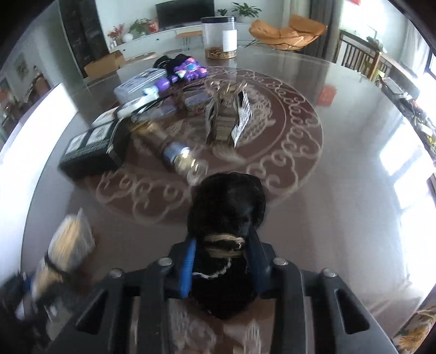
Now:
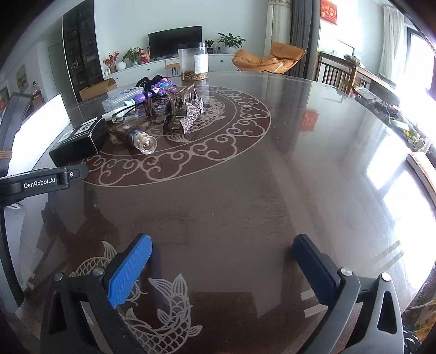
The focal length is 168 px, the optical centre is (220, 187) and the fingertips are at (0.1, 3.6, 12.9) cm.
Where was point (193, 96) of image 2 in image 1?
[240, 96]
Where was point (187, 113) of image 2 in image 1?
[237, 121]
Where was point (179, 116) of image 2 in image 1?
[222, 118]
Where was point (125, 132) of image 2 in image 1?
[158, 144]
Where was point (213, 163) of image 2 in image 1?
[277, 197]
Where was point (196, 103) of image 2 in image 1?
[245, 107]
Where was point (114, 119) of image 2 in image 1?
[134, 117]
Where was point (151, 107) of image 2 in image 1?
[182, 102]
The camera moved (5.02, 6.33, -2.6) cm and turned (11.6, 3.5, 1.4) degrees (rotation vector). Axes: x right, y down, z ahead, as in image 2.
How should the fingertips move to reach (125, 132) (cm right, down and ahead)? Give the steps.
In image 1: (158, 144)
Lens distortion: too large to triangulate
Depth ≈ 20.3 cm
Right of the camera ≈ -13.5 cm
Down from the camera ≈ -7.8 cm
From the fingertips = (right, down, depth) - fingertips = (-13.5, -7.8, 20.3) - (0.1, 3.6, 12.9) = (-13.6, -11.4, 7.4) cm
Between the fingers? no
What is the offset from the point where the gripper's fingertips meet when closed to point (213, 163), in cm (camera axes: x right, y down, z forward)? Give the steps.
In image 1: (277, 197)
Lens distortion: small
Without the rotation = (277, 197) rotated by (-11.6, -3.5, -1.4) degrees = (268, 230)
Parallax in y = 230 - 163 = 67 px
Pixels from centre = 230 - 187 = 43 px
Depth = (focal length * move down - pixels from centre * move ahead) / parallax = (168 * 6.33 - 43 * (-2.6)) / 67 = (1063.44 - (-111.8)) / 67 = 1175.24 / 67 = 17.5 cm
Right of the camera = (x - centre x) * depth / focal length = (213 - 220) * 17.5 / 168 = -0.7 cm
Down from the camera = (y - centre y) * depth / focal length = (163 - 187) * 17.5 / 168 = -2.5 cm
From the fingertips = (right, down, depth) - fingertips = (-0.7, -2.5, 17.5) - (0.1, 3.6, 12.9) = (-0.8, -6.1, 4.6) cm
Between the fingers? no
